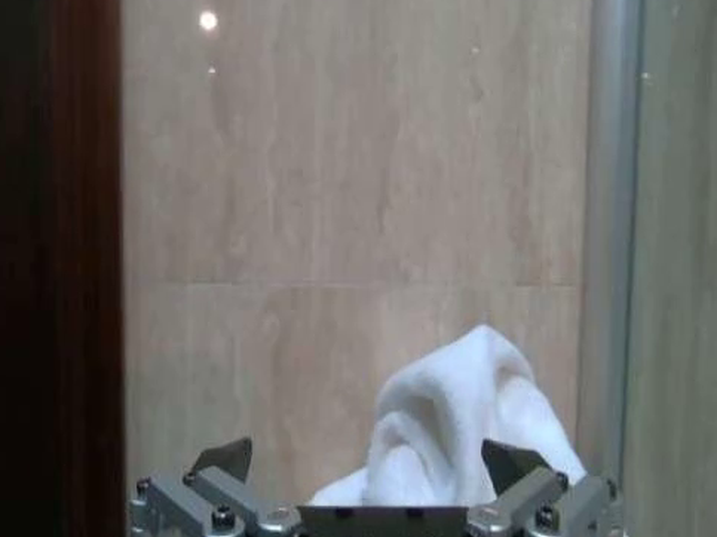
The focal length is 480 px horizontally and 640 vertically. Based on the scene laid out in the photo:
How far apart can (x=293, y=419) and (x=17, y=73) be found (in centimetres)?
39.2

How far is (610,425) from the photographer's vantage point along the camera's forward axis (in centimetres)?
53.3

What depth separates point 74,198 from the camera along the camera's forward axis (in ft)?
1.329

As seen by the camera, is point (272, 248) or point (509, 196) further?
point (509, 196)

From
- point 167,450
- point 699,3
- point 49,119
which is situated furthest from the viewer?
point 699,3

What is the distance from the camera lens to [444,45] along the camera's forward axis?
20.26 inches

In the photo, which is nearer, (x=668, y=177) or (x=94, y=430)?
(x=94, y=430)

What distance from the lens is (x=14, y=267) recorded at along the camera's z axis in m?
0.497

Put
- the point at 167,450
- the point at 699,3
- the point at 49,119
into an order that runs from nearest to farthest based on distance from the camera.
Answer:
the point at 49,119 → the point at 167,450 → the point at 699,3

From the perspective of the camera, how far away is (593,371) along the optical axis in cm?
54.8

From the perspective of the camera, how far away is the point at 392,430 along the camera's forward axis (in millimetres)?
392

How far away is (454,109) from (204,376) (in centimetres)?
32.7

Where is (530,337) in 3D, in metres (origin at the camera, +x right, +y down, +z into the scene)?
(0.193, 0.058, 0.549)

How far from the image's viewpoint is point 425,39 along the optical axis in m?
0.509

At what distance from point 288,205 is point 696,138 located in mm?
408

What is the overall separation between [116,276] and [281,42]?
223 mm

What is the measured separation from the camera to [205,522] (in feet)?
0.410

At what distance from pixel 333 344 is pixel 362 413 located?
2.47 inches

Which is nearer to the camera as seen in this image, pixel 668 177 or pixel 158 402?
pixel 158 402

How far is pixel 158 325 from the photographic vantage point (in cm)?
44.1

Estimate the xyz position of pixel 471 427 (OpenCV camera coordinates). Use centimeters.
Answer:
(8.1, 8.6, 35.0)

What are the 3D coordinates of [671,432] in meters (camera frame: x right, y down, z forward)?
(0.318, 0.125, 0.495)

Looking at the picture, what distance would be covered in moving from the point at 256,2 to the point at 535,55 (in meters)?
0.303
